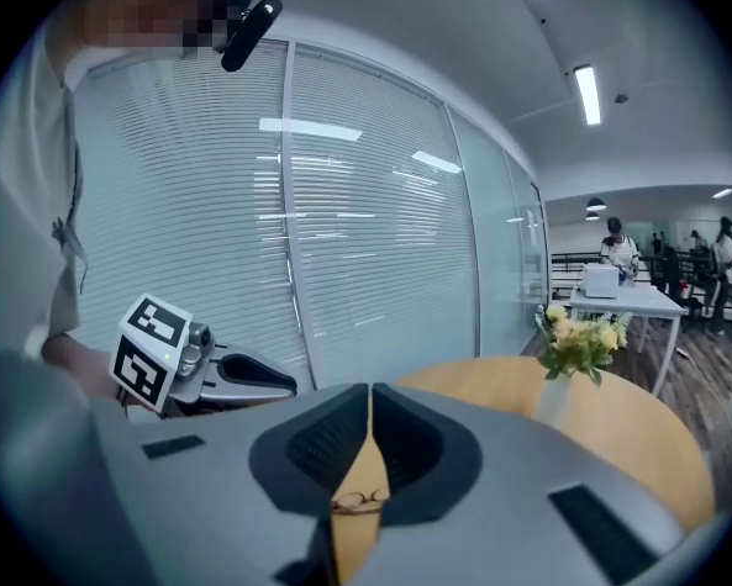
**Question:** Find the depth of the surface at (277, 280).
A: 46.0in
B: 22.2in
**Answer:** B

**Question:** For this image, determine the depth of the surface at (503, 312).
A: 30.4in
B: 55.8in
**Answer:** B

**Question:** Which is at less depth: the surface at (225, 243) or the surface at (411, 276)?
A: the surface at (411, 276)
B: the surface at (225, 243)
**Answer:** B

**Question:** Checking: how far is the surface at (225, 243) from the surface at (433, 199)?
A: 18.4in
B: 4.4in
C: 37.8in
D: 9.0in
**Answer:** C

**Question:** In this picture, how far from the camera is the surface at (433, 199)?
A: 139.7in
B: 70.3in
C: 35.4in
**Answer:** C

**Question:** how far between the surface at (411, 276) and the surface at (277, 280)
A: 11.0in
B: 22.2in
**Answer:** B

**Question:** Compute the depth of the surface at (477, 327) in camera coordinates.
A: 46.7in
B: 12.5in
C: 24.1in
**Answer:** A

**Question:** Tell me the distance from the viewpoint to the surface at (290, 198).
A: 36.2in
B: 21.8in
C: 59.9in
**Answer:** B

